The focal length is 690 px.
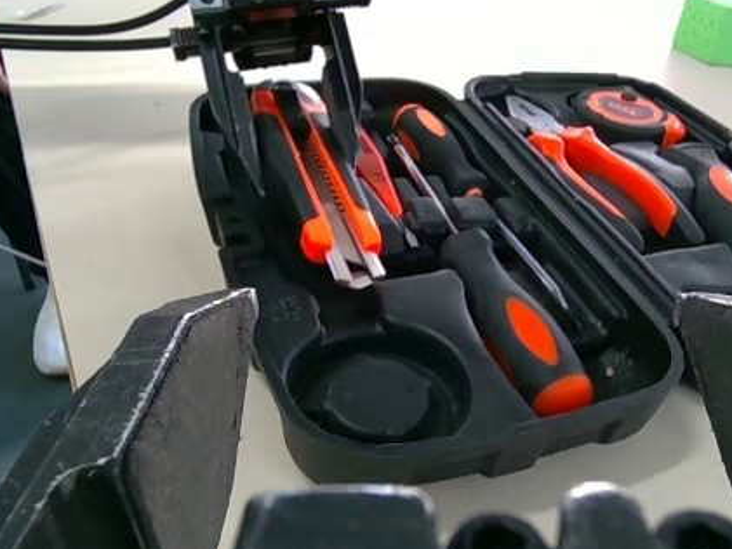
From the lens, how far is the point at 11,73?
0.410 m

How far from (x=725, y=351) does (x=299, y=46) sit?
26.2 cm

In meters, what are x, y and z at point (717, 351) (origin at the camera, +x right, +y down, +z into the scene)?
(0.046, 0.010, 0.085)

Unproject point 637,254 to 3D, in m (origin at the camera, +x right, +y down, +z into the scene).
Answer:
(0.110, -0.008, 0.268)

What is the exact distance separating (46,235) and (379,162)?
146mm

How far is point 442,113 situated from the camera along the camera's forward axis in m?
0.370

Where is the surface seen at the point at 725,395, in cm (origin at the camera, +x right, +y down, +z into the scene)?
(4.6, 1.5, 8.4)

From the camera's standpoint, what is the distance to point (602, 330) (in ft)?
0.821

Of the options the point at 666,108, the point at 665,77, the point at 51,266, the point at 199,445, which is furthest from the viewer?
the point at 665,77

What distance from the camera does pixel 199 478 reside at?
0.074 metres

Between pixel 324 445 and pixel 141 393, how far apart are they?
0.127 meters

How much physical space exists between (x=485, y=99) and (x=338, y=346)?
0.673ft

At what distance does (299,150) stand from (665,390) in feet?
0.563

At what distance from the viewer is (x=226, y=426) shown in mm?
87

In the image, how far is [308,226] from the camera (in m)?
0.250

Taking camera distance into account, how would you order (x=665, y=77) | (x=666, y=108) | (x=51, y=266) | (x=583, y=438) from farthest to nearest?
(x=665, y=77), (x=666, y=108), (x=51, y=266), (x=583, y=438)

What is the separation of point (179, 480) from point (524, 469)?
16.5 centimetres

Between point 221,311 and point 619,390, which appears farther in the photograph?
point 619,390

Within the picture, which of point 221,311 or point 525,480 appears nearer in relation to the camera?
point 221,311

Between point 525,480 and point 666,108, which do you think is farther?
point 666,108

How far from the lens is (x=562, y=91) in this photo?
0.406 metres

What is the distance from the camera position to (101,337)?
0.246 metres

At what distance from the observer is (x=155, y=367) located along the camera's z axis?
6.8 cm
